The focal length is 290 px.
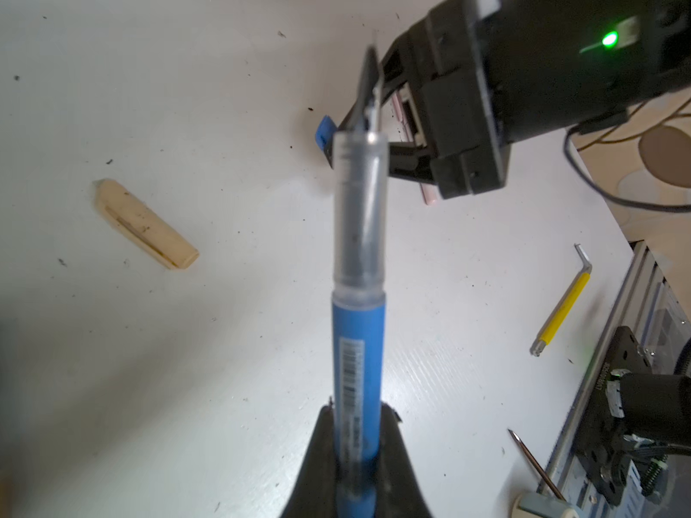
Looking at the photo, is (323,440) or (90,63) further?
(90,63)

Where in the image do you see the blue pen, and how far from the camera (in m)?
(358, 341), 0.060 m

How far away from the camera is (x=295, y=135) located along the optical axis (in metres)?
0.231

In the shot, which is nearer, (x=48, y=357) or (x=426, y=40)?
(x=426, y=40)

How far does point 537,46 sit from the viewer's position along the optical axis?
0.104m

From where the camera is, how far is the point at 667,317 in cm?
44.8

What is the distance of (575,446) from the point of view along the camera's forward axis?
0.279 metres

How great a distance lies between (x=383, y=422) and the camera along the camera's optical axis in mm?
82

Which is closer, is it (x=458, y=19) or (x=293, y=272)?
(x=458, y=19)

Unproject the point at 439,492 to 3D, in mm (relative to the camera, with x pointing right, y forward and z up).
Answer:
(70, 211, -161)

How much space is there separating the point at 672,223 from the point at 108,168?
0.728m

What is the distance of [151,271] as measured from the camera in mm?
169

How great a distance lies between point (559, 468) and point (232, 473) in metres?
0.293

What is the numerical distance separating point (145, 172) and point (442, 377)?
0.825 feet

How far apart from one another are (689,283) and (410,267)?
57.4 centimetres

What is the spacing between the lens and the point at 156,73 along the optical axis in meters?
0.196

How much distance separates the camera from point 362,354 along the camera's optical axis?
61 millimetres

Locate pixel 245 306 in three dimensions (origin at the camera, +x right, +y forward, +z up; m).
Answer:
(-0.062, 0.185, -0.028)
